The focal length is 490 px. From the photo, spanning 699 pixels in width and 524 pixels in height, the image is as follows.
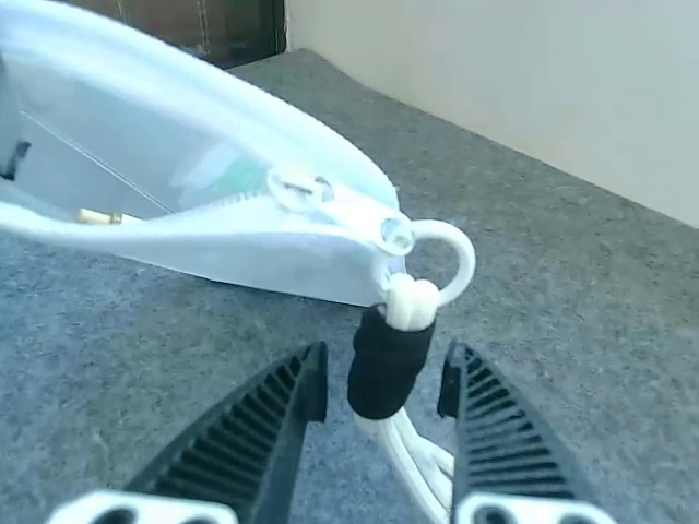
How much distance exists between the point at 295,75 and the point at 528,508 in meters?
0.59

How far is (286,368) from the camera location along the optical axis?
11.5 centimetres

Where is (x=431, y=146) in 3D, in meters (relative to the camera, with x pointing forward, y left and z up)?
(0.467, -0.065, 0.110)

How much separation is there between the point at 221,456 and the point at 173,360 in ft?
0.62

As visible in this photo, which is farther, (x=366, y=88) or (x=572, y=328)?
(x=366, y=88)

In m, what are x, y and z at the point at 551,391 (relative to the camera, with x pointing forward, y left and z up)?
(0.255, -0.097, -0.066)

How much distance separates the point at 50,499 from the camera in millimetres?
201

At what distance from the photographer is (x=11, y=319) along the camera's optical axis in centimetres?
27.5

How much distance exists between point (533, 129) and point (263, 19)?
38.8 cm

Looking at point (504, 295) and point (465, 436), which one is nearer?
point (465, 436)

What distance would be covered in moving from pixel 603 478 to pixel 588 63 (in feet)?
1.04

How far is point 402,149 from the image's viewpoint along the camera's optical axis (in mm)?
461

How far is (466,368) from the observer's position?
0.11 meters

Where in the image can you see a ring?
[437,257]

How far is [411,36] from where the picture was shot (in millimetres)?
512

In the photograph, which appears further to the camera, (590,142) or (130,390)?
(590,142)

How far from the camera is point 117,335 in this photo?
0.27 meters

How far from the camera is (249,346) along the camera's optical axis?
26.9cm
